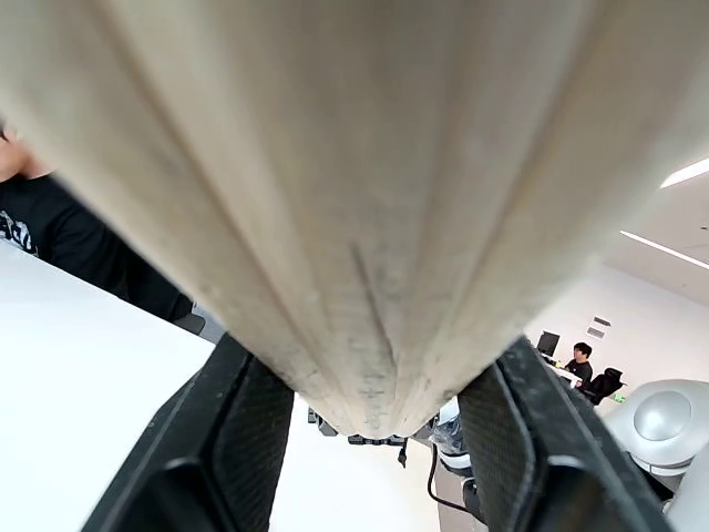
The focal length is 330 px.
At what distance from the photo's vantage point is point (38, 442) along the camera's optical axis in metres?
0.326

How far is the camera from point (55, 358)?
45.4 centimetres

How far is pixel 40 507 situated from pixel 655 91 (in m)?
0.434

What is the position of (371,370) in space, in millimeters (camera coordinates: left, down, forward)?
(-2, 17, 66)

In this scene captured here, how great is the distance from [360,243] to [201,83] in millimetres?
25

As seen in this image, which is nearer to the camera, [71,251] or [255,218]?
[255,218]

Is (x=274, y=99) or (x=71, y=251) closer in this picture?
(x=274, y=99)

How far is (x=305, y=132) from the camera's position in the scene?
38 millimetres

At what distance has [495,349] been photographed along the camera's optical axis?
64mm

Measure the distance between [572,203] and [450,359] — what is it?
0.112 ft

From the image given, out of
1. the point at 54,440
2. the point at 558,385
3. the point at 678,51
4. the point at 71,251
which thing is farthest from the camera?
the point at 71,251

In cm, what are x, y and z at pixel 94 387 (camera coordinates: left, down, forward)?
(35.0, 13.0, 43.6)

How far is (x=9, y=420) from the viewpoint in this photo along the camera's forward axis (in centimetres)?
33.4

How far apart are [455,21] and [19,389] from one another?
1.797ft

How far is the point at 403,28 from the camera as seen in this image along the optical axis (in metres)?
0.033

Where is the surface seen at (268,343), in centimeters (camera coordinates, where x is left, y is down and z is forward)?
(1.8, 1.1, 6.3)

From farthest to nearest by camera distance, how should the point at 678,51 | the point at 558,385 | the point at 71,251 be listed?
the point at 71,251
the point at 558,385
the point at 678,51

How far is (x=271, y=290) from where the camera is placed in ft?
0.176

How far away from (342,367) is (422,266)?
0.094ft

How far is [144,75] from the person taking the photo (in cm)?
3.6

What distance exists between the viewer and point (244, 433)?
0.061 metres
